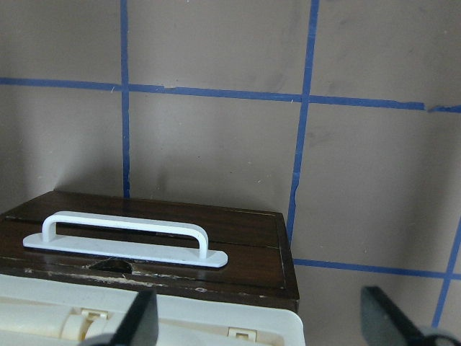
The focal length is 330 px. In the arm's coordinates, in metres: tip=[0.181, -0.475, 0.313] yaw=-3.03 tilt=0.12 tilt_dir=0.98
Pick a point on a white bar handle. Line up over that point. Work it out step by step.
White bar handle: pixel (75, 218)
Going straight down, the gripper lands at: (259, 171)
Gap right in the image ≈ -0.177 m
Gap up in the image ≈ -0.012 m
Image right, in the arm's axes = (cos(yaw), sin(yaw)) = (cos(-3.03), sin(-3.03)) = (-0.994, -0.111)
Image up, in the arm's axes = (-sin(yaw), cos(yaw)) = (0.111, -0.994)
Move = gap right * image right + gap up * image up = -0.177 * (-0.994, -0.111) + (-0.012) * (0.111, -0.994) = (0.175, 0.032) m
Target = tip + move = (0.181, -0.475) + (0.175, 0.032) = (0.356, -0.443) m
Length of the move = sqrt(0.175^2 + 0.032^2) = 0.178 m
Lined up before moving (within 0.02 m)? 0.178 >= 0.02, so no
